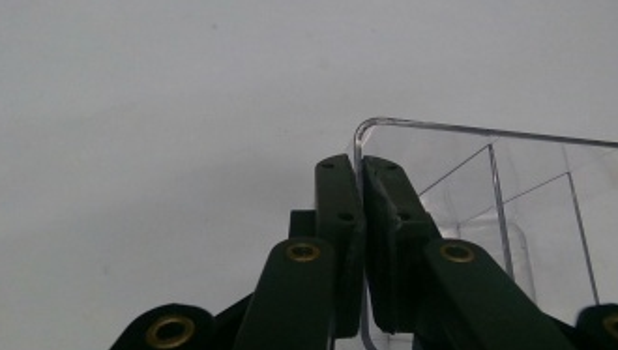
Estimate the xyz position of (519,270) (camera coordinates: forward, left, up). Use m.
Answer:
(0.213, -0.114, -0.052)

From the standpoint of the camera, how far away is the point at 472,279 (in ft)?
0.22

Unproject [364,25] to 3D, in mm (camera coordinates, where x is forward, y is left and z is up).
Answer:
(249, -34, 91)

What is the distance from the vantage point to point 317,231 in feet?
0.28

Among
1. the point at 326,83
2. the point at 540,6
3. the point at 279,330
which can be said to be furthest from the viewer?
the point at 540,6

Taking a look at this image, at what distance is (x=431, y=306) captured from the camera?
0.235 feet

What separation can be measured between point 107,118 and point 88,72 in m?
0.03

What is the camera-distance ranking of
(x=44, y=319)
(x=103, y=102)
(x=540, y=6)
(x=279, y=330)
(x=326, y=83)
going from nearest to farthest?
1. (x=279, y=330)
2. (x=44, y=319)
3. (x=103, y=102)
4. (x=326, y=83)
5. (x=540, y=6)

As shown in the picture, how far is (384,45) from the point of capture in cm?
24.6

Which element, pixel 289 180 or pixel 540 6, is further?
pixel 540 6

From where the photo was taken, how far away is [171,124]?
206 mm

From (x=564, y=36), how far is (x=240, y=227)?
259 mm

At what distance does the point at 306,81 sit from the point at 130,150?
98 mm

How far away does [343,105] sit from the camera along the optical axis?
0.23 metres

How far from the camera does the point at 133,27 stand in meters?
0.22

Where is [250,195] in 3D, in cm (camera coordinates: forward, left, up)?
(20.1, 2.9, -1.0)

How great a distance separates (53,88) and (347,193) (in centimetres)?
17.5

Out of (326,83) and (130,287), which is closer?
(130,287)

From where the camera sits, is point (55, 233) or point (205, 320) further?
point (55, 233)

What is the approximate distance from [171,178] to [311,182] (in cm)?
6.8

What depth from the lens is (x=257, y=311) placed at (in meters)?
0.06

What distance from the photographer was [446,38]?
0.26 meters

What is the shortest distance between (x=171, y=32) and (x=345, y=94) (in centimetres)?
10.0
